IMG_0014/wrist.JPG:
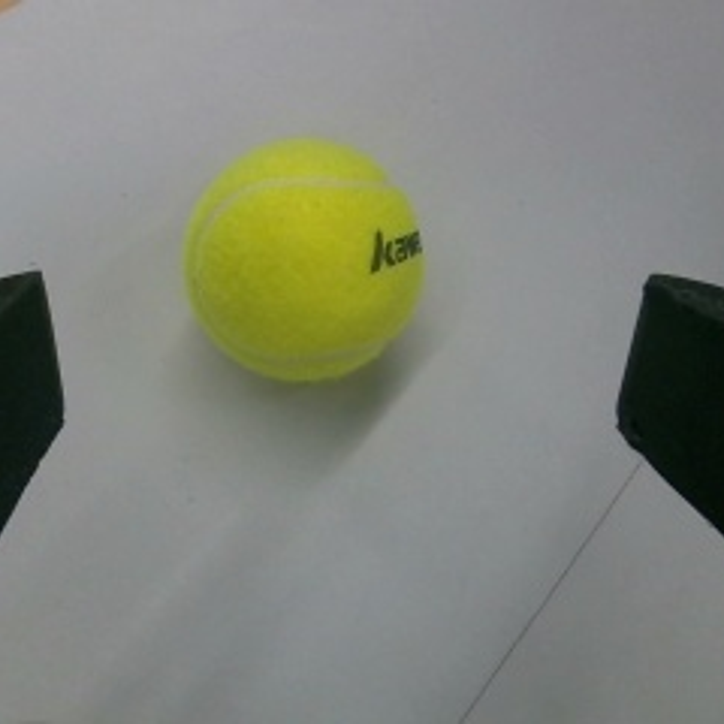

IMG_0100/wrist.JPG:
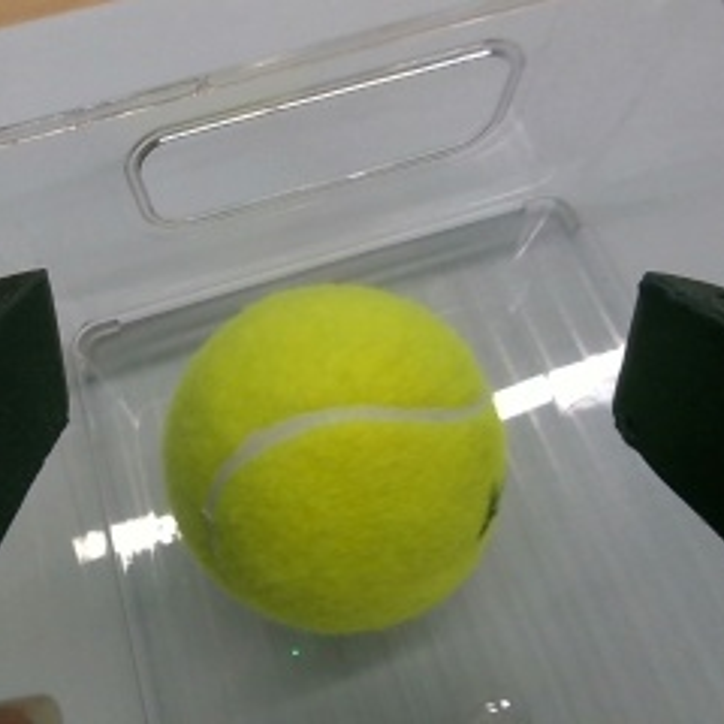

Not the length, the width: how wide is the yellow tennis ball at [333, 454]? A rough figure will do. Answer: 6 cm
